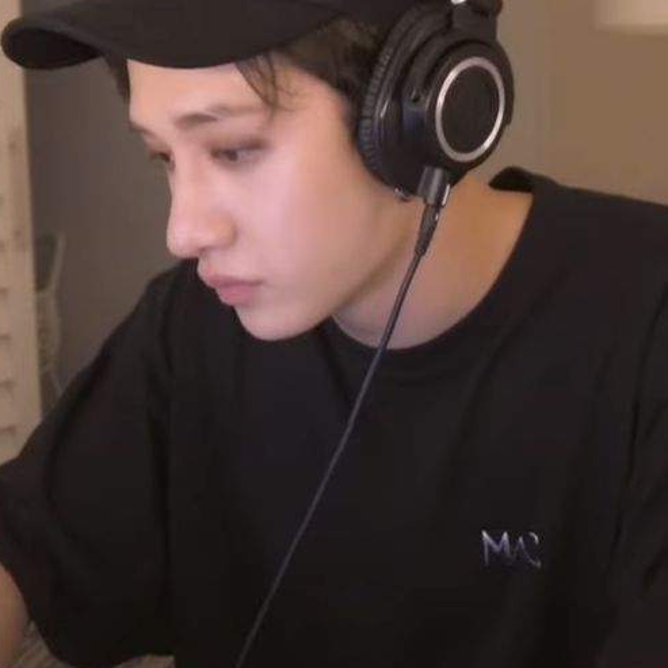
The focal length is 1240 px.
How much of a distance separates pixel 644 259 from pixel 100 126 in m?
2.10

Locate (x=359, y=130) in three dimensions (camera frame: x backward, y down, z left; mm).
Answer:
(-787, -129, -16)

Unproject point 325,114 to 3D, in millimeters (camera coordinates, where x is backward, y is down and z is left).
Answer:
(-784, -139, 5)

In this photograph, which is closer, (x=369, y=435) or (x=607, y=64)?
(x=369, y=435)

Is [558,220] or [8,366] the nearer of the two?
[558,220]

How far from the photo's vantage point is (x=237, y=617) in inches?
39.6

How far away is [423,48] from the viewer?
77 cm

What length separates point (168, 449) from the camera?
3.33ft

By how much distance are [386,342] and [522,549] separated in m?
0.18

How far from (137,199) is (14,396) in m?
0.76

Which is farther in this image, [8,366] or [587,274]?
[8,366]

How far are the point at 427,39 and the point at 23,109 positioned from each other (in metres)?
1.40

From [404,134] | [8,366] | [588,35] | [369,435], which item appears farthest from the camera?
[588,35]

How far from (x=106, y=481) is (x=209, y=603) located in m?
0.13

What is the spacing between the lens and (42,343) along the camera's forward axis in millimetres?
2696

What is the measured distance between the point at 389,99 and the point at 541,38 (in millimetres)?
2011

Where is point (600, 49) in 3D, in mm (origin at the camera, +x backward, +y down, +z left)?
(-2684, -619, -581)

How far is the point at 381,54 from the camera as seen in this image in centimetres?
77

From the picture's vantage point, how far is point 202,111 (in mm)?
754

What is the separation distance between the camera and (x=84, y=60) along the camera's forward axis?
2.82ft

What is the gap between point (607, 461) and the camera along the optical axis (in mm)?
863

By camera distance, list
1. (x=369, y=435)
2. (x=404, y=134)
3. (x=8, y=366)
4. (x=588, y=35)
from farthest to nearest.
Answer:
(x=588, y=35) > (x=8, y=366) > (x=369, y=435) > (x=404, y=134)

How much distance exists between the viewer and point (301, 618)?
0.96m
